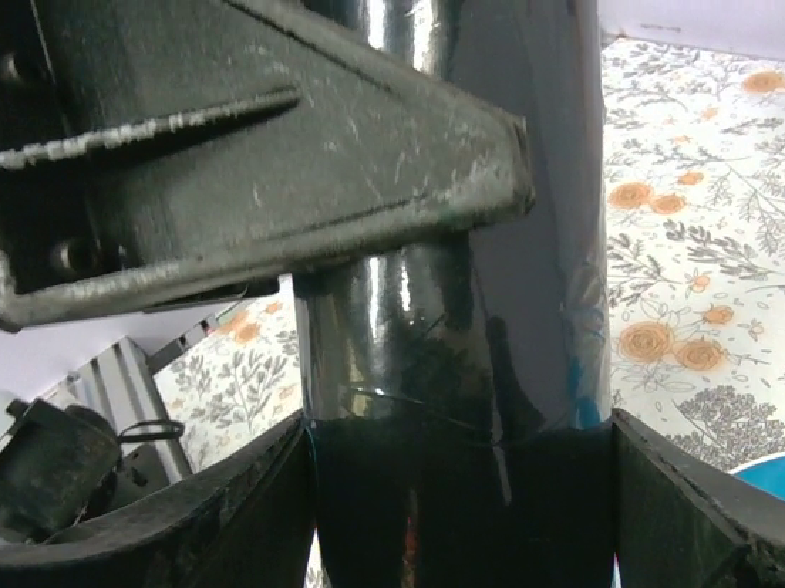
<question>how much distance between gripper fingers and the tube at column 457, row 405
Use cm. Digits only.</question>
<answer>4.2</answer>
